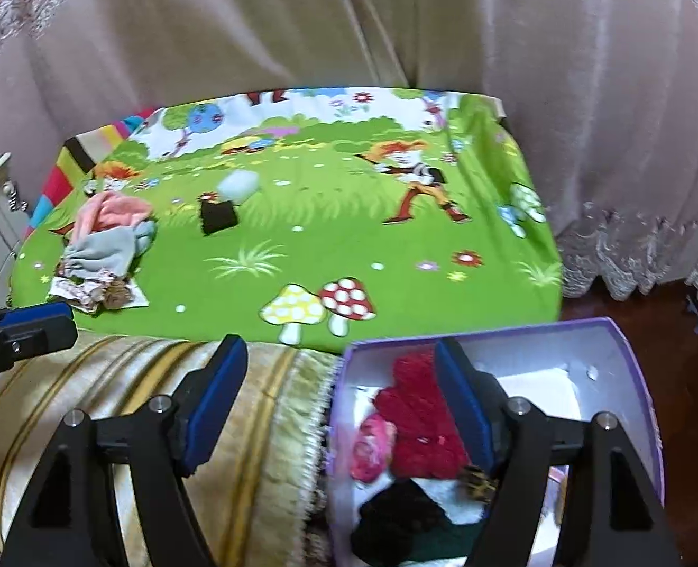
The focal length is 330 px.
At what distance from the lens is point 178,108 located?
0.674m

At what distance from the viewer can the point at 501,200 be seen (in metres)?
0.417

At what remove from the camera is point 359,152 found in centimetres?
55.3

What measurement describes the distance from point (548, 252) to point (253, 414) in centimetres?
36.7

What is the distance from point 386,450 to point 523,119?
695mm

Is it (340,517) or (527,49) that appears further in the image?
(527,49)

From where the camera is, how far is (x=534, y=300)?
1.039 ft

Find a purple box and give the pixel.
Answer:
(622,347)

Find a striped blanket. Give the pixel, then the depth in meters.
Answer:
(99, 389), 0.178 meters

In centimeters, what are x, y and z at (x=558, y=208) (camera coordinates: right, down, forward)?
(57.3, -18.9, 73.9)

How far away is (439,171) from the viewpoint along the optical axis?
49.9cm

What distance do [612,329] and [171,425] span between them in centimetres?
39.5

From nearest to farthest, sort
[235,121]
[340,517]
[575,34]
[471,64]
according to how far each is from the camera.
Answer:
[340,517] → [575,34] → [471,64] → [235,121]

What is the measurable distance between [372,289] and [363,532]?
251 millimetres

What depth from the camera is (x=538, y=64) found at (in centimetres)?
47.5

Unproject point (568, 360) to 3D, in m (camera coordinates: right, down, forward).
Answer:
(0.284, 0.107, 0.348)

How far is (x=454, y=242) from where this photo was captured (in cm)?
38.5

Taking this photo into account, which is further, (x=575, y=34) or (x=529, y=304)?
(x=575, y=34)

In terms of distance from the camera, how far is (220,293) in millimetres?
346

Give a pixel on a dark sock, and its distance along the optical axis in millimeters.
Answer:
(405, 521), 226 millimeters
